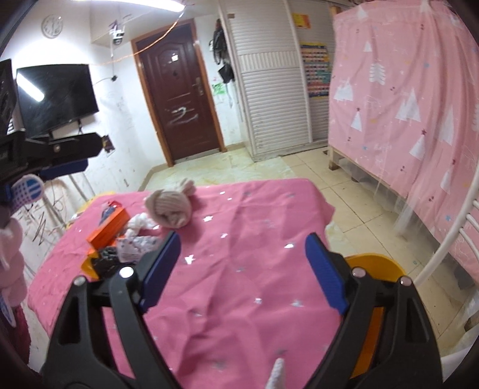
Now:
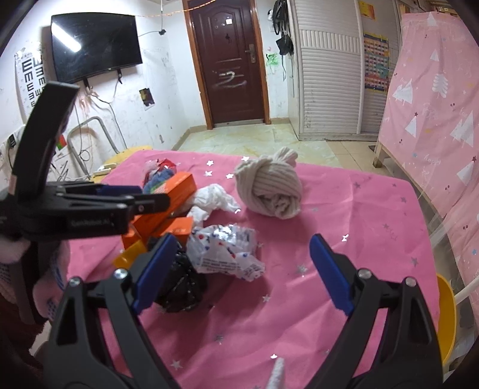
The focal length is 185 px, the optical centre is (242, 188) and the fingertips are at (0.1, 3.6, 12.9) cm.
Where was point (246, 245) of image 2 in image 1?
[152, 247]
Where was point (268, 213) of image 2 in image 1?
[169, 225]
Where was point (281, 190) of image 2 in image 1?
[170, 209]
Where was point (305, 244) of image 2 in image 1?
[194, 243]
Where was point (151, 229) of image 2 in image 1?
[103, 245]
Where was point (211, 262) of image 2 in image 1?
[126, 255]
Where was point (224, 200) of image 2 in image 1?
[145, 222]
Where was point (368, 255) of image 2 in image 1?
[242, 246]
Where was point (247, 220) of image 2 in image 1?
[161, 233]
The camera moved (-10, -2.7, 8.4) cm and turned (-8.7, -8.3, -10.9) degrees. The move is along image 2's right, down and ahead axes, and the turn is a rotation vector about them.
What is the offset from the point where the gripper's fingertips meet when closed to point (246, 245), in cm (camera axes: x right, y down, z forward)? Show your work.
Match in image 1: (152, 247)
Lens distortion: too large to triangulate
Estimated depth ~ 15.5 cm
Right of the camera ~ 0.4 cm
Down from the camera ~ 5.0 cm
From the fingertips = (right, down, depth) - fingertips = (0.4, 5.0, 15.5) - (0.1, 3.6, 12.9) = (0.3, 1.4, 2.6) cm
Between the fingers? no
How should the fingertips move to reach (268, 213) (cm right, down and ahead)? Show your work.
Match in image 1: (169, 225)
Lens distortion: too large to triangulate
Estimated depth ~ 19.1 cm
Right of the camera = (x - centre x) * depth / focal length = (268 - 242) * 19.1 / 185 = 2.7 cm
Down from the camera = (y - centre y) * depth / focal length = (213 - 188) * 19.1 / 185 = 2.6 cm
From the fingertips = (right, down, depth) - fingertips = (2.7, 2.6, 19.1) - (0.1, 3.6, 12.9) = (2.6, -1.0, 6.2) cm
Between the fingers? no
